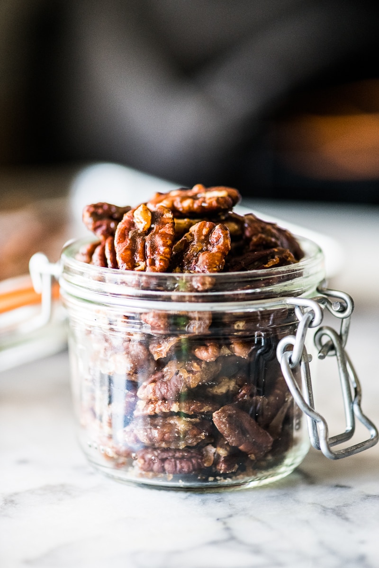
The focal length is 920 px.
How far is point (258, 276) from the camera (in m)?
0.300
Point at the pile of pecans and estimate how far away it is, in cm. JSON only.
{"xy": [190, 355], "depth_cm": 30.0}
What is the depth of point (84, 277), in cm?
31.6
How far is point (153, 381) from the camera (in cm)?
30.2
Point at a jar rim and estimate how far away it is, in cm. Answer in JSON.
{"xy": [189, 283], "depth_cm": 29.7}
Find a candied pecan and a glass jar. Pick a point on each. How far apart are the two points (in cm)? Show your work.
Candied pecan: at (166, 431), depth: about 30.2 cm
Glass jar: at (187, 370), depth: about 29.8 cm
Difference across the image: about 2.2 cm
Depth difference = 30.2 - 29.8 = 0.4 cm
Total distance = sqrt(difference across the image^2 + depth difference^2) = sqrt(2.2^2 + 0.4^2) = 2.2 cm
